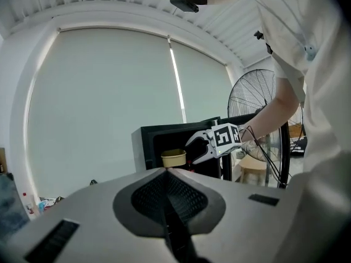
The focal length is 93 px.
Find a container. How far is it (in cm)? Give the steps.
Pixel: (174, 158)
Opposite edges: (162, 160), (185, 156)
Size in the image = sqrt((185 - 162)^2 + (160 - 156)^2) = 23 px
Actual size: about 9.9 cm
Distance = focal length * actual size / size in the image = 93 * 9.9 / 23 = 40.0 cm
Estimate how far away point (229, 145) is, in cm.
22.6
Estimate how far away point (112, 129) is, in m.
0.779
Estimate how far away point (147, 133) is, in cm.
29.9
